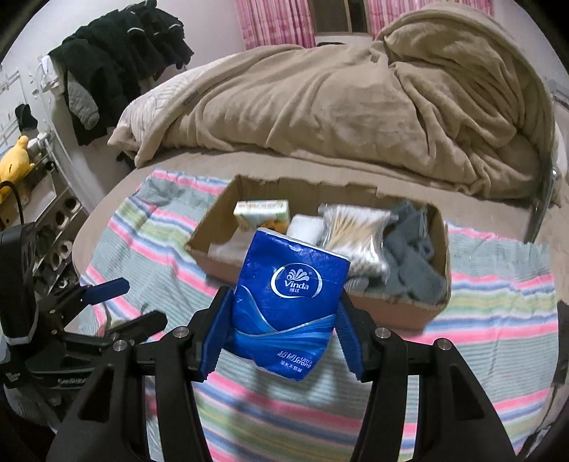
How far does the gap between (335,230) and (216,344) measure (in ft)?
0.508

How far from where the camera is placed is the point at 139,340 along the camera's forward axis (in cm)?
11.6

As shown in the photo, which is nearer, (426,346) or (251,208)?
(426,346)

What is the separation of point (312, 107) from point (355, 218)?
291mm

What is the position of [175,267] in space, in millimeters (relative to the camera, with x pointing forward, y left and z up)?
(266, 142, -46)

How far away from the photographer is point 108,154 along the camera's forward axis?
1244 millimetres

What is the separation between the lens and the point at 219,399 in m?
0.167

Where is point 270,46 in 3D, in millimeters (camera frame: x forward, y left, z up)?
(507, 33, 593)

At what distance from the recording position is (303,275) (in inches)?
4.41

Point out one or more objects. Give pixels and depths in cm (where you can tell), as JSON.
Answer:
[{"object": "small carton", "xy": [261, 211], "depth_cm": 24.9}, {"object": "open cardboard box", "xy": [413, 313], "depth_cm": 14.3}, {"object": "yellow toy", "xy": [14, 160]}, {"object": "blue Vinda tissue pack", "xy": [285, 299], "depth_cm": 11.0}]

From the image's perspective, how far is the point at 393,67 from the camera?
0.334 meters

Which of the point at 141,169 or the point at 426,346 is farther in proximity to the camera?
the point at 141,169

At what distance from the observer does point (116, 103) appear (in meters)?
0.789

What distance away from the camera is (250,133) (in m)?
0.460

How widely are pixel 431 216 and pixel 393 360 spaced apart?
201 millimetres

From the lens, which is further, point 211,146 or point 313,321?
point 211,146

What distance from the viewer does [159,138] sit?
20.50 inches

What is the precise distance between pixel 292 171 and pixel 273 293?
35.2 centimetres
